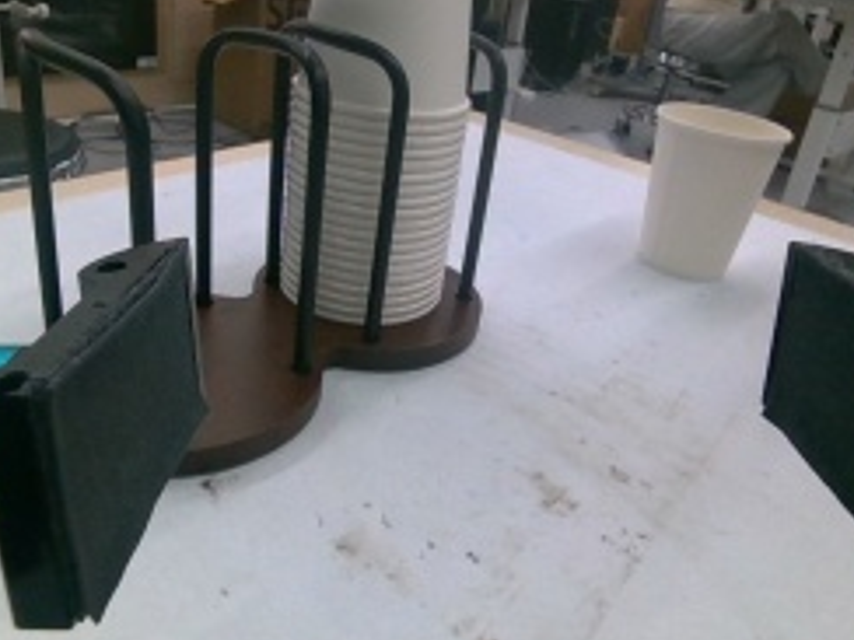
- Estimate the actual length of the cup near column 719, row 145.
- Around 106 millimeters, longest side.
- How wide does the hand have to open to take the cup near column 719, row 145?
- Around 60 millimeters across.
